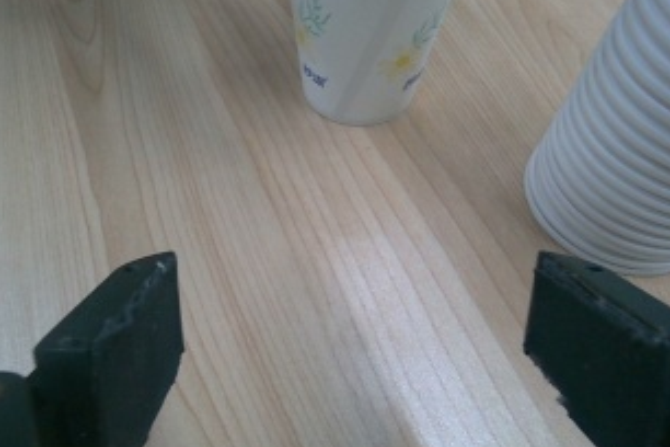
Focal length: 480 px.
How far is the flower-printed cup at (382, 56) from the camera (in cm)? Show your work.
True size ≈ 5.2 cm
Endpoints: (298, 56), (428, 56)
Size in the image = 428 − 298 = 130 px
Depth = focal length × true size / size in the image = 480 × 5.2 / 130 = 19.2 cm
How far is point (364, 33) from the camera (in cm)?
17.0
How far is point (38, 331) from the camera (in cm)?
16.7
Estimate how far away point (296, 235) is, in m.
0.186
